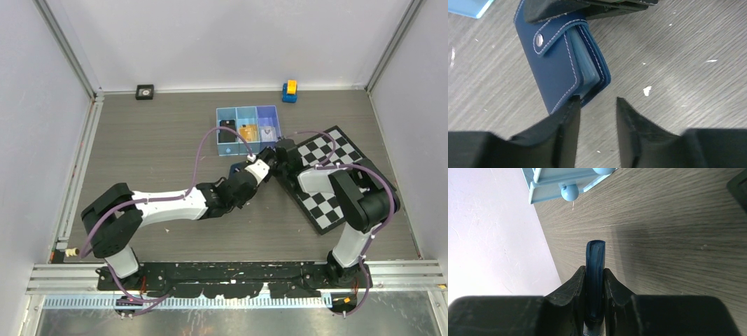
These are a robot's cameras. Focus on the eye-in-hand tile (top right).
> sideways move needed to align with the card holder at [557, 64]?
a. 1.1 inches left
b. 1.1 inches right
a.
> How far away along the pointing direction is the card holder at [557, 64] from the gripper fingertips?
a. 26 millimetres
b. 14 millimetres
b.
